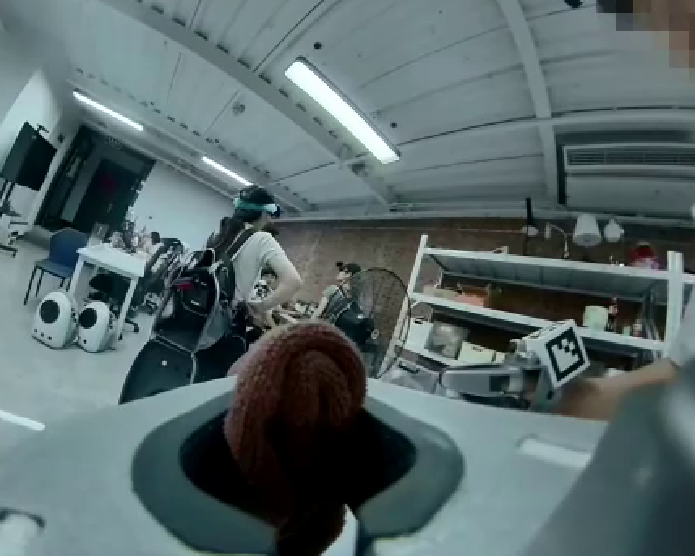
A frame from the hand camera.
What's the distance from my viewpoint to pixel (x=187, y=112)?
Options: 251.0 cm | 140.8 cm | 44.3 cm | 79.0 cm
251.0 cm

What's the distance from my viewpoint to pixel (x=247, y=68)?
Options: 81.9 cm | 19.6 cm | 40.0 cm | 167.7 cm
167.7 cm

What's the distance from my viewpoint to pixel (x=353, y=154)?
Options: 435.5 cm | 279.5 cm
279.5 cm

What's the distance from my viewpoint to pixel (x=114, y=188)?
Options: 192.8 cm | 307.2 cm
307.2 cm

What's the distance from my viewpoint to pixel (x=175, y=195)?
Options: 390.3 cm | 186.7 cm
390.3 cm

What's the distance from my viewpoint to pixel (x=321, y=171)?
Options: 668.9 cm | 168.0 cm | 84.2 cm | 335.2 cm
335.2 cm

